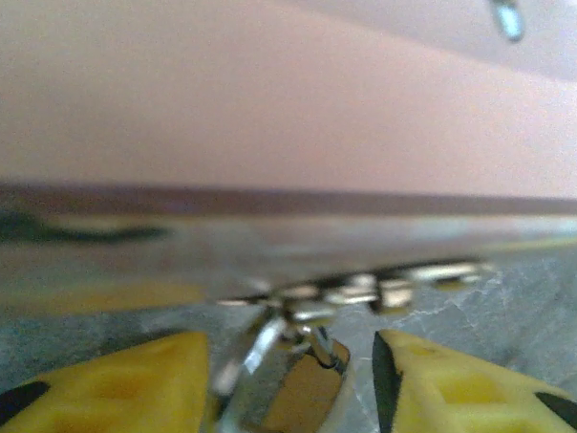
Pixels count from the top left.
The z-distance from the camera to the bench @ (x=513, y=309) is 164 mm.
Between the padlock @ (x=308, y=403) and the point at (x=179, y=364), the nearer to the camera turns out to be the point at (x=179, y=364).
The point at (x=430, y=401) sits 62 mm from the camera.
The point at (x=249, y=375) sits 102 mm from the camera.
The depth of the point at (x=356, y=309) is 124 mm.
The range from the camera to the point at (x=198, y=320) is 99 mm.
